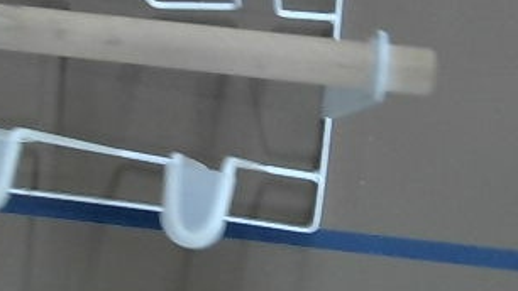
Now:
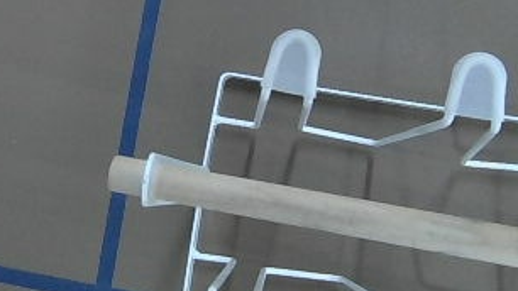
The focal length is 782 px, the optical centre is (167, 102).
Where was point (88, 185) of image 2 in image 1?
out of view
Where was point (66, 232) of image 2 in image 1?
out of view
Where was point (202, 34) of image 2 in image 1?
out of view
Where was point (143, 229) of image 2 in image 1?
out of view
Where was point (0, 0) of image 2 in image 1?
out of view
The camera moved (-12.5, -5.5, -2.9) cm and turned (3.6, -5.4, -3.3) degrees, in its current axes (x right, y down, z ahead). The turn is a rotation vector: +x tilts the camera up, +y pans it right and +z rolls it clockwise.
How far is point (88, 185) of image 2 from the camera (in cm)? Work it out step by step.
In image 1: out of view, so can't triangulate
Depth ≈ 46.7 cm
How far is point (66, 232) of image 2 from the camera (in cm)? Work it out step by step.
In image 1: out of view, so can't triangulate
Depth ≈ 46.7 cm
